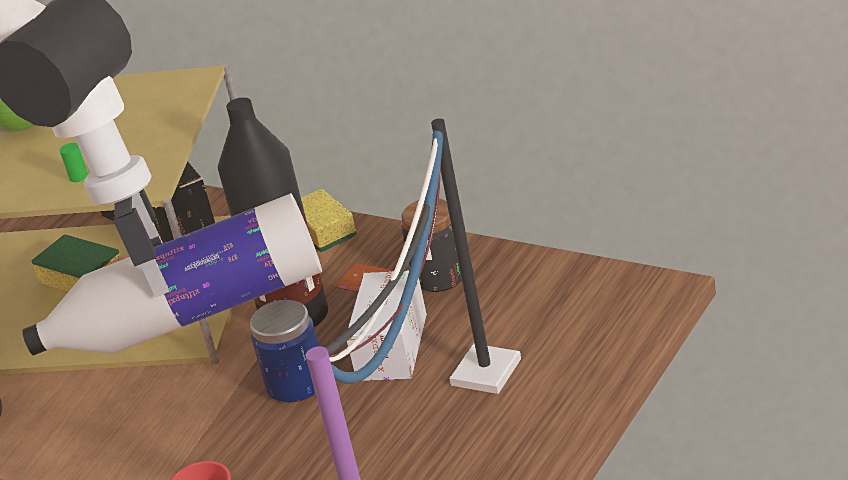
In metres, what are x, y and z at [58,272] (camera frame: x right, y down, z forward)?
(-0.484, 0.043, 2.386)

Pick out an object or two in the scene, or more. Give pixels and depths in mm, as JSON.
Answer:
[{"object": "cylinder", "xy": [73, 162], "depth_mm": 2149}, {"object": "jar", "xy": [284, 349], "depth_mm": 2084}]

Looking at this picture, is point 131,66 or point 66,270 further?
point 131,66

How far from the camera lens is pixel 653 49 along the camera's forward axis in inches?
156.63

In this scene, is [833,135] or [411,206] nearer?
[411,206]

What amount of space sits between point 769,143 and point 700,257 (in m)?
0.398

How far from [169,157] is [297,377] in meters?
0.313

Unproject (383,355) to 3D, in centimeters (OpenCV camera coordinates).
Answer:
(-4.2, 12.0, 187.0)

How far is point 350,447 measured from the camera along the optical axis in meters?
1.818

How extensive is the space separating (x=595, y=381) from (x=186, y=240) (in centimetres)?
52.0

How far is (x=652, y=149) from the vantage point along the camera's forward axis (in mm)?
3642

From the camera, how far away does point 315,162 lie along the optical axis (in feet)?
12.555

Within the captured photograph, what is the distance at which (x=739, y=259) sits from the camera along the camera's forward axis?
3.285m

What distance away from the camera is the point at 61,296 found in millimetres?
2394

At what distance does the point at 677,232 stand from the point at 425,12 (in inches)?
46.00

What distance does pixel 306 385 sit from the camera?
2120 mm

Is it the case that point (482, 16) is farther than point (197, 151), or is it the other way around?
point (482, 16)

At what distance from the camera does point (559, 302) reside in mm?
2208
